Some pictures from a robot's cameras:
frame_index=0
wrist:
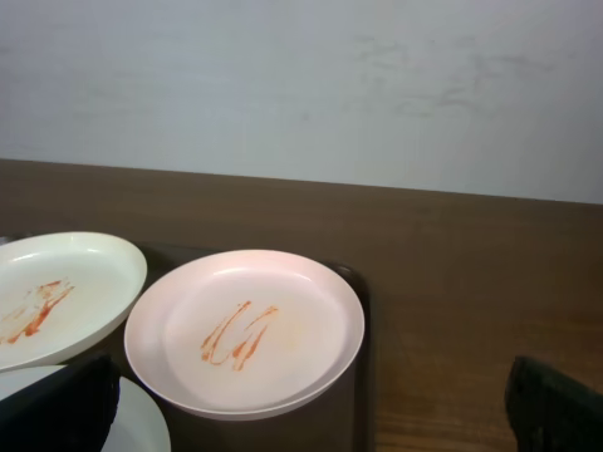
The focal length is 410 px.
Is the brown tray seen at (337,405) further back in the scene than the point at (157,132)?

no

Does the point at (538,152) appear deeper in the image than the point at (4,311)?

yes

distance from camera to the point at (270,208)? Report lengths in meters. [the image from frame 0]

0.547

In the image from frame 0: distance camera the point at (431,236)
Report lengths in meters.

0.493

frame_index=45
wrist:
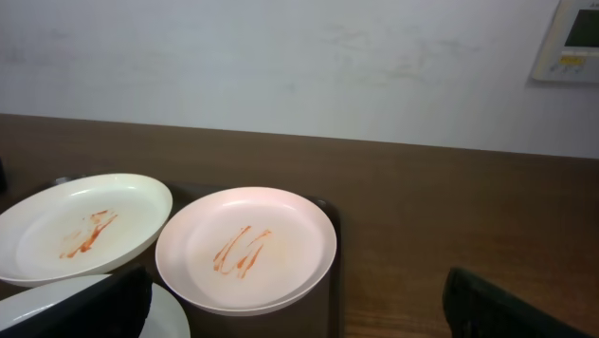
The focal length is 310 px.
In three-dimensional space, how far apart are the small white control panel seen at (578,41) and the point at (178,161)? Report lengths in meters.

0.680

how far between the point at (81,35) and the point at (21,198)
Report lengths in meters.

0.347

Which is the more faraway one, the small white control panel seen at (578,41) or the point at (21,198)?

small white control panel seen at (578,41)

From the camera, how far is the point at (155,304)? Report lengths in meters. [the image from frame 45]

0.258

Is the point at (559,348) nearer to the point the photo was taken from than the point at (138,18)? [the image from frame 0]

yes

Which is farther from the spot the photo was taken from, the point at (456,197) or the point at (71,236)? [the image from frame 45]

point at (456,197)

